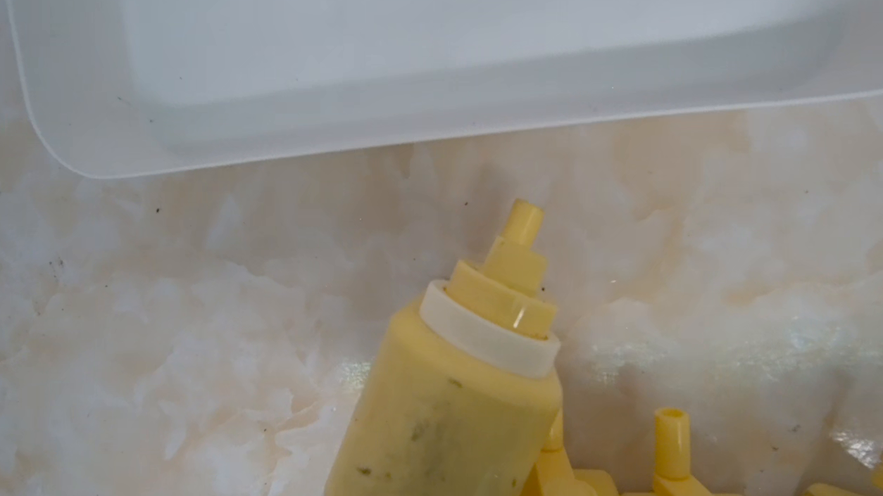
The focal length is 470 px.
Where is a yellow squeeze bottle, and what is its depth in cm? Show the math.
Pixel: (437, 457)
Edges: (378, 353), (547, 434)
Span in pixels = √((547 − 378)² + (434 − 353)²) = 187 px
Physical span ≈ 4.2 cm
Depth = focal length × physical span / span in pixels = 470 × 4.2 / 187 = 10.6 cm
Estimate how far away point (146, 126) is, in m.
0.19
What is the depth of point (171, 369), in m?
0.21
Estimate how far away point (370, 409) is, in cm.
10.9
